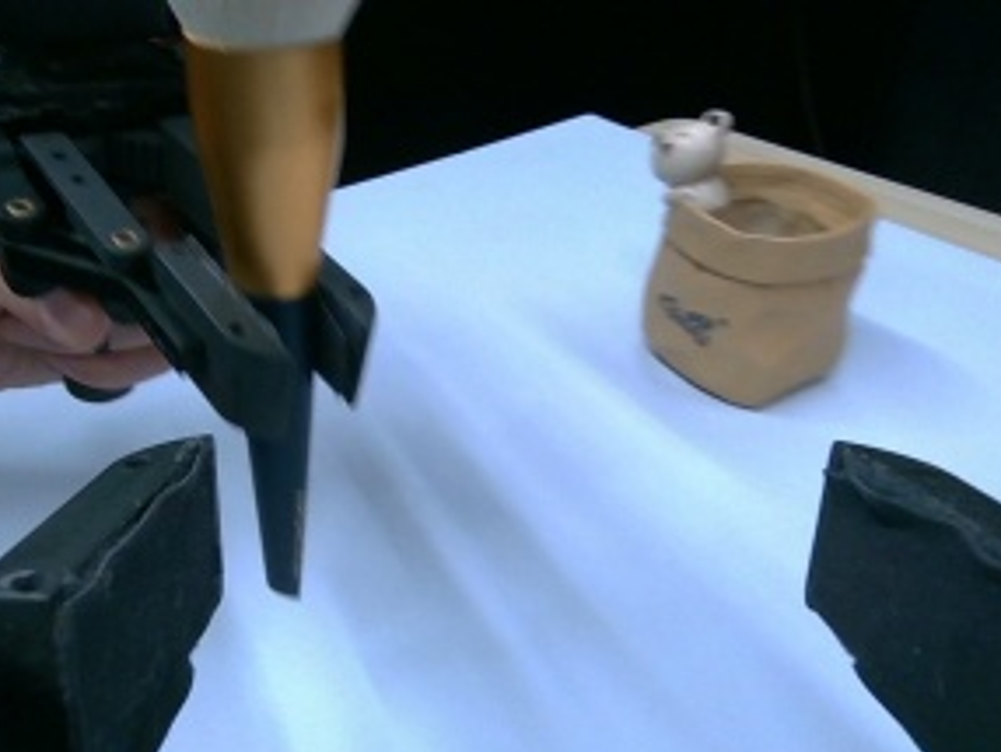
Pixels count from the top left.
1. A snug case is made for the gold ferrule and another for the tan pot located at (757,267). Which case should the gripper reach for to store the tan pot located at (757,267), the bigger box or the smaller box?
the bigger box
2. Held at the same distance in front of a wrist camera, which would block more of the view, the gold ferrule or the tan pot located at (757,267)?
the tan pot
